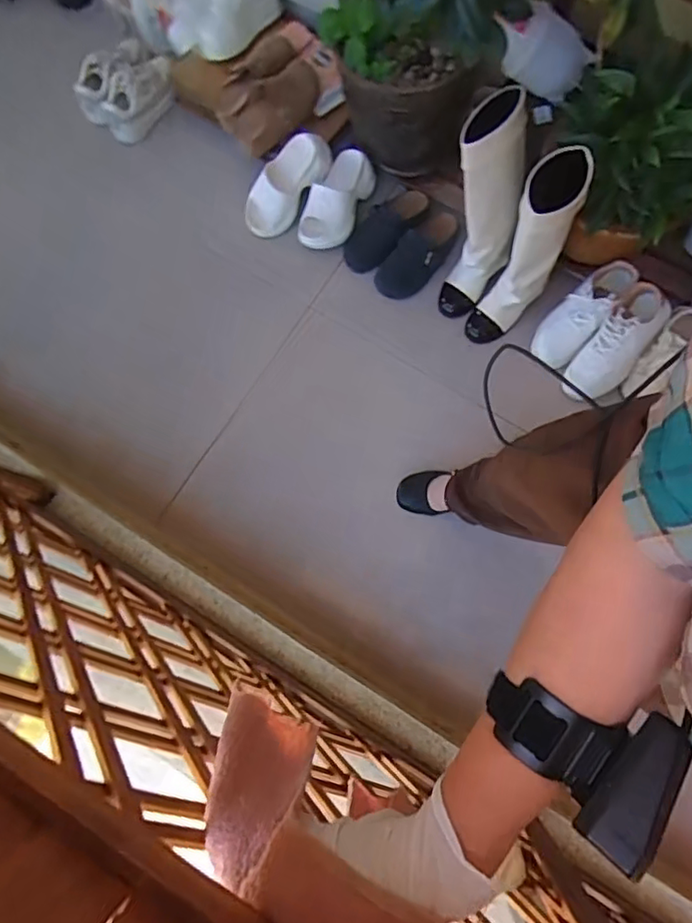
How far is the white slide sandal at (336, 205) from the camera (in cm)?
129.2
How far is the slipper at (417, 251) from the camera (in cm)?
128.4
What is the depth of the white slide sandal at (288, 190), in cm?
128.2
